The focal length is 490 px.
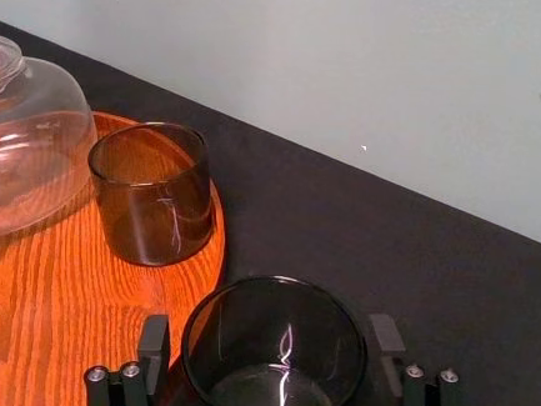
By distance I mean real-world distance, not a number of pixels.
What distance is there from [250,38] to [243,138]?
0.080m

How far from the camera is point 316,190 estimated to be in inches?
13.58

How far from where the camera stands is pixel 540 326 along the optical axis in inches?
10.01

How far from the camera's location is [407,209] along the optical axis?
0.330 meters

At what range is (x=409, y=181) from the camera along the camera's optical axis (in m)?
0.359

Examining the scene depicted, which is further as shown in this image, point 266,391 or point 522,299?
point 522,299

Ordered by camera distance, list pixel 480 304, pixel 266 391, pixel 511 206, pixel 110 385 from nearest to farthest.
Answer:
pixel 110 385 → pixel 266 391 → pixel 480 304 → pixel 511 206

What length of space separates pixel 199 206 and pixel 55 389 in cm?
11.2

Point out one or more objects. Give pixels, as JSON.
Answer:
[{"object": "glass", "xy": [274, 355]}]

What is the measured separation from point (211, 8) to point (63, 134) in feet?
0.597

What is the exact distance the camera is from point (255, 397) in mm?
217

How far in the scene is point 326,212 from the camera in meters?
0.324

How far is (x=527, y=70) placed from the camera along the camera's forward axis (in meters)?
0.276

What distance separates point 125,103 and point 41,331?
0.265 m

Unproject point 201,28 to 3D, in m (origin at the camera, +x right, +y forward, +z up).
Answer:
(-0.060, 0.419, 0.152)

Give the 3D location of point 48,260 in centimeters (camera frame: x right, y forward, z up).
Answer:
(-12.8, 27.9, -3.3)

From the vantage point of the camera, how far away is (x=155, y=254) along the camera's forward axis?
0.887ft

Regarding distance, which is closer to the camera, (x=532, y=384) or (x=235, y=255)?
(x=532, y=384)
